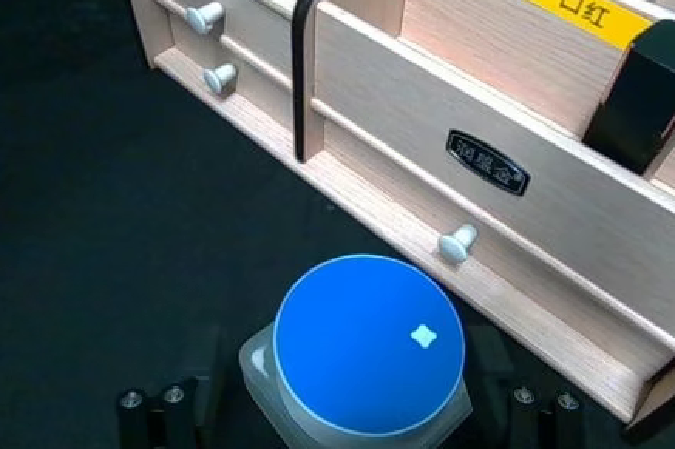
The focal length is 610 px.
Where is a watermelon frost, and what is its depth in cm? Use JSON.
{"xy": [371, 341], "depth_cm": 16.9}
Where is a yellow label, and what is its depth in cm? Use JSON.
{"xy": [583, 3], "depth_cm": 20.4}
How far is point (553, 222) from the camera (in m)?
0.190
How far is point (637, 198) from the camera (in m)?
0.162
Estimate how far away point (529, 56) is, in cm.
23.1
